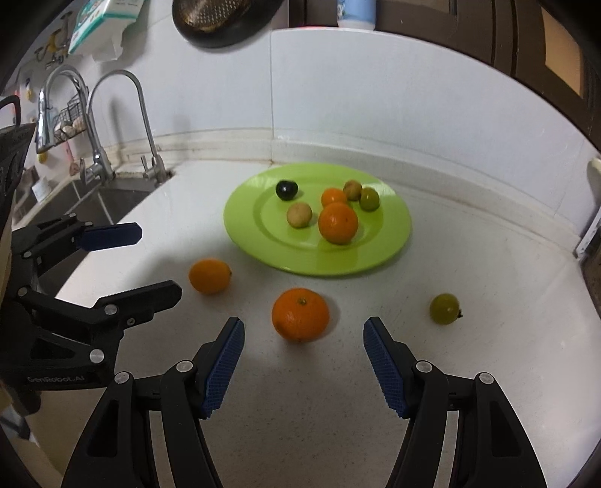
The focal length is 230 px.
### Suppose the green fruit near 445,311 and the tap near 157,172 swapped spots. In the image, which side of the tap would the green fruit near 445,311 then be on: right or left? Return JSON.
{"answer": "left"}

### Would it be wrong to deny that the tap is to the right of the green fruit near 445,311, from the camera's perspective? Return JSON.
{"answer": "no"}

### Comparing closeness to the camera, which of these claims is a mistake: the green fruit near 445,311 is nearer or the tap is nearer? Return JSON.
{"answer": "the tap is nearer"}

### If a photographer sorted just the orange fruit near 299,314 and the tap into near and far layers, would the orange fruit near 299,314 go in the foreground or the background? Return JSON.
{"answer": "the foreground"}

